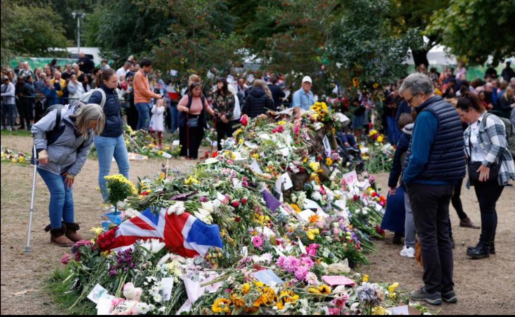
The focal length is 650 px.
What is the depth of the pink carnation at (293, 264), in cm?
531.2
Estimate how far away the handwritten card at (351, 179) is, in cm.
948.4
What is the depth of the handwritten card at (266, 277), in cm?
496.9
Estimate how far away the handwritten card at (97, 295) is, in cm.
511.7
